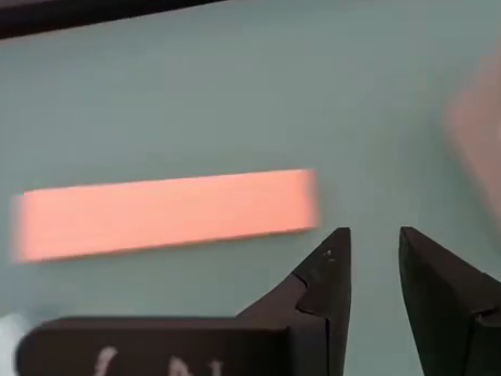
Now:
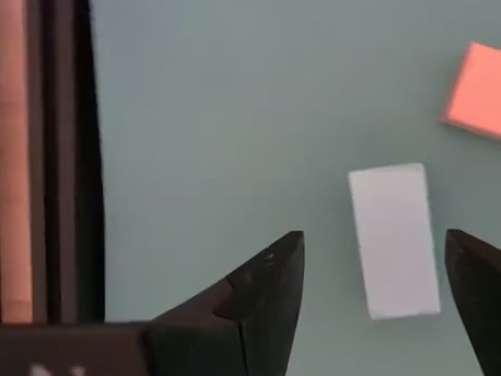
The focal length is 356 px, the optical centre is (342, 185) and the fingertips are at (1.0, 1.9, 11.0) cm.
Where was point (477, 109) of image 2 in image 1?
[57, 240]
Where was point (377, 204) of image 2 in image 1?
out of view
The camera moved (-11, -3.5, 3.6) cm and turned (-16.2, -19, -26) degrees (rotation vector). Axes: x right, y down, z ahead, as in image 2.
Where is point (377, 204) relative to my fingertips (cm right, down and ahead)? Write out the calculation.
In image 1: out of view, so can't triangulate
Depth by eye ≈ 13.7 cm
Right of the camera = (x - centre x) · depth / focal length = (377 - 342) · 13.7 / 356 = 1.3 cm
Down from the camera = (y - centre y) · depth / focal length = (204 - 185) · 13.7 / 356 = 0.7 cm
Offset = (right, down, depth) - fingertips = (1.3, 0.7, 13.7) - (1.0, 1.9, 11.0) = (0.3, -1.2, 2.7) cm
Between the fingers? no
